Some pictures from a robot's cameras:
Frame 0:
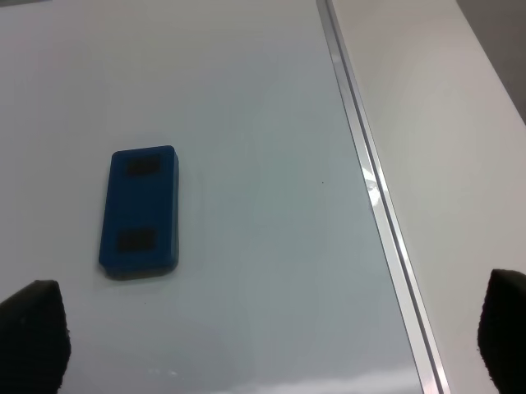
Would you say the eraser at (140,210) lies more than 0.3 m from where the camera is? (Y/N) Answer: Y.
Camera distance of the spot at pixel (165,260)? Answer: 0.373 m.
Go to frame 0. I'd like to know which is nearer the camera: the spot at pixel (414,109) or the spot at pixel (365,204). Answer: The spot at pixel (365,204).
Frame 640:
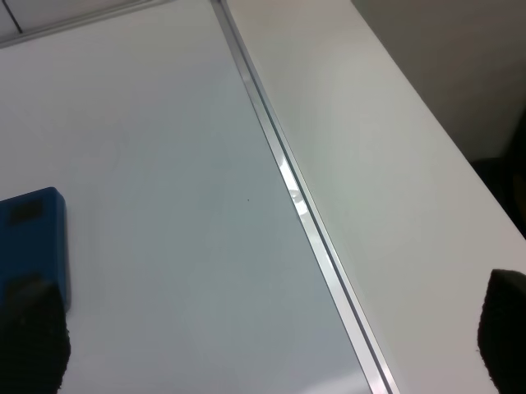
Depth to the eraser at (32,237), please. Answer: 0.404 m.
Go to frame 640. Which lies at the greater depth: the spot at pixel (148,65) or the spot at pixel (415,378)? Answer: The spot at pixel (148,65).
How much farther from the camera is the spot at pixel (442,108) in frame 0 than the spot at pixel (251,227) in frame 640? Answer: 0.064 m.
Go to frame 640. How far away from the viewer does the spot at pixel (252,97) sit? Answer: 0.524 m.
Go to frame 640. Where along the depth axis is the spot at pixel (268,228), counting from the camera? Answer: 0.419 m.
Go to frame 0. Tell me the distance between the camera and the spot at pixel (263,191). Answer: 0.433 m.
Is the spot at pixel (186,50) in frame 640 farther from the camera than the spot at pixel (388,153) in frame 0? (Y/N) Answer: Y.
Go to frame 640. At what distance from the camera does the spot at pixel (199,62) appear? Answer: 0.565 m.
